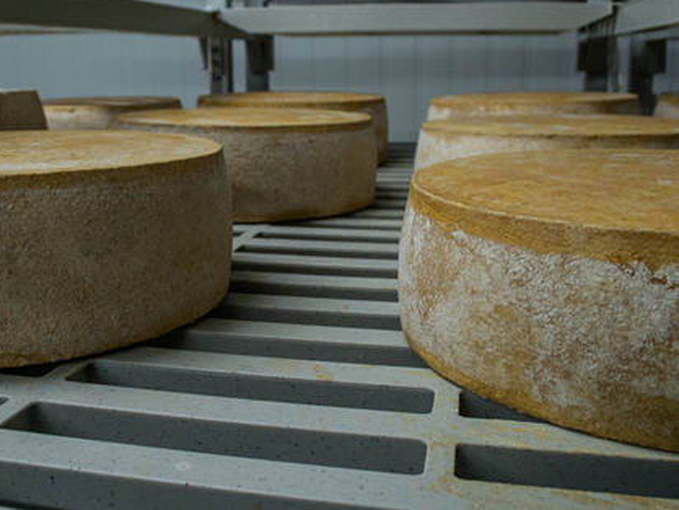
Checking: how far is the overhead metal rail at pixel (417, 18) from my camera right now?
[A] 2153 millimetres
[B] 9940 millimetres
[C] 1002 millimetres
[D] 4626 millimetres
A
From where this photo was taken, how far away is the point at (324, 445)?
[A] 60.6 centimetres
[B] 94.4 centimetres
B
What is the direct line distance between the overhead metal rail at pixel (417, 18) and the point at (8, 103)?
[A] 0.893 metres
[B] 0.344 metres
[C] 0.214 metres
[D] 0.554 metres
A
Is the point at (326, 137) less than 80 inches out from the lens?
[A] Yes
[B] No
A
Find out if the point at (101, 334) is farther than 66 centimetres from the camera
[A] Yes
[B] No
A
